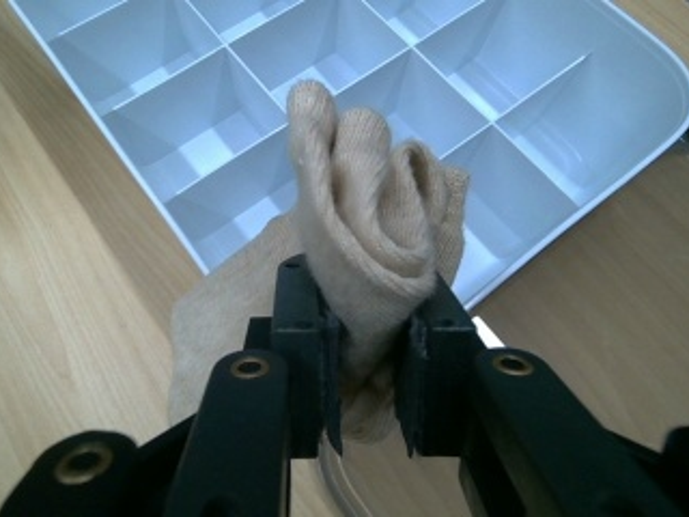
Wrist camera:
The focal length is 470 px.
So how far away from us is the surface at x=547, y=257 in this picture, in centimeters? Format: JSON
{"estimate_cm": 27.9}
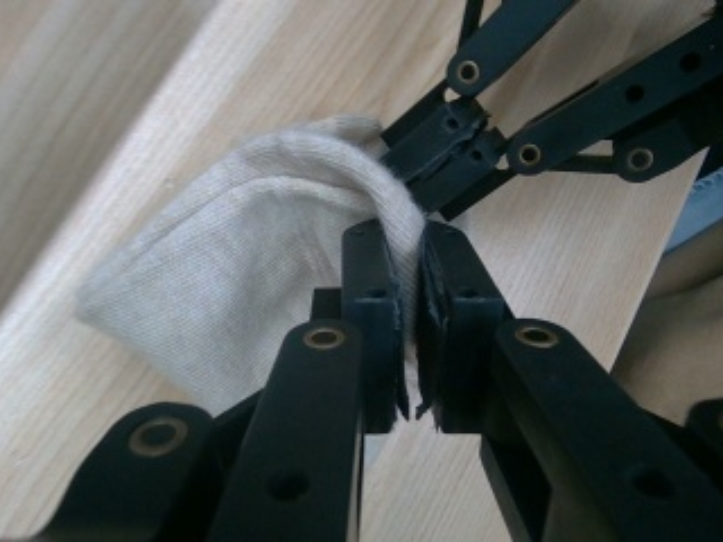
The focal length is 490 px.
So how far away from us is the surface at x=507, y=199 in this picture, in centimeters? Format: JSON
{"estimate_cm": 16.8}
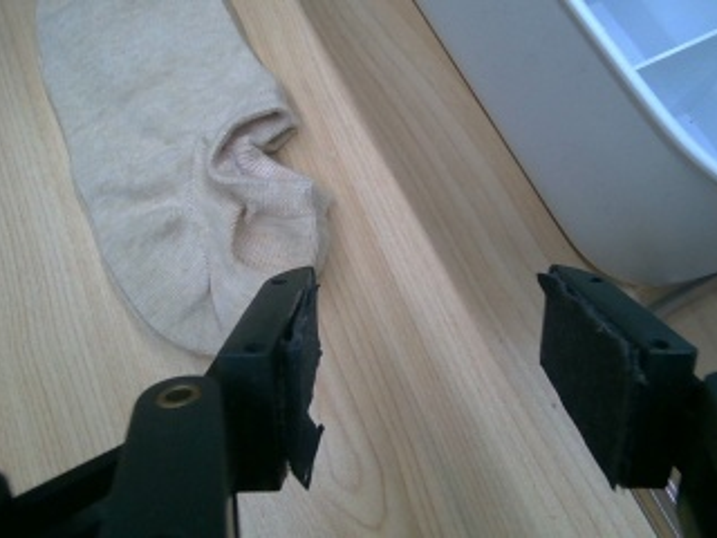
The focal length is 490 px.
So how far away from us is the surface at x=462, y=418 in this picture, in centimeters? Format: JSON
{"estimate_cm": 16.1}
